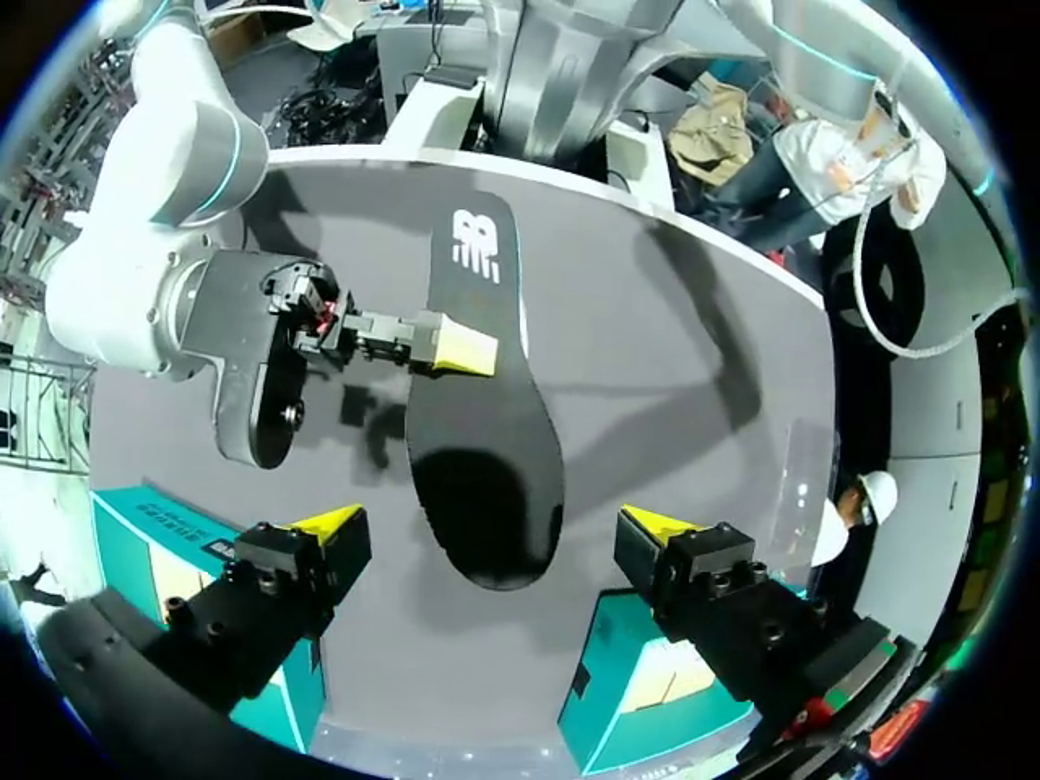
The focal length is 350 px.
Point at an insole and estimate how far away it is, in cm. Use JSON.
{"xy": [485, 455], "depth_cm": 19.1}
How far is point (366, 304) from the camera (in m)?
0.419
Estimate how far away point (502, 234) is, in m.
0.217
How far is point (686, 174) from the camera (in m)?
1.244
